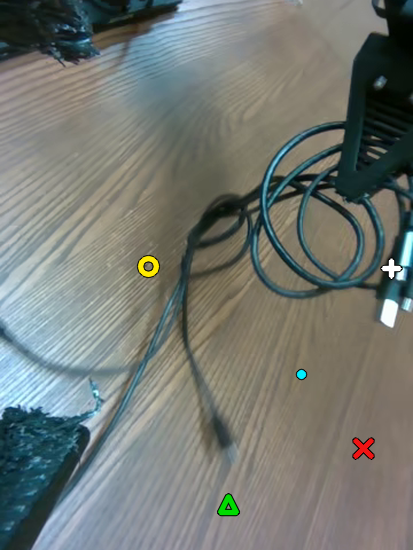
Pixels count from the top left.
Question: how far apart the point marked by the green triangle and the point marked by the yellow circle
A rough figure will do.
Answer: 0.24 m

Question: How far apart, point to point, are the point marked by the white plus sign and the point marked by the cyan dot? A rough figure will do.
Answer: 0.30 m

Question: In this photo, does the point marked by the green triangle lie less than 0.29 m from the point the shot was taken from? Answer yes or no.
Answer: no

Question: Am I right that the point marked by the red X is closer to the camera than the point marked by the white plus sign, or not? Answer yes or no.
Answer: no

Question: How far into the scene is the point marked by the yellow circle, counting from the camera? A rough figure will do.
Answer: 0.40 m

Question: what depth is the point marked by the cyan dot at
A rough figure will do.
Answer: 0.47 m

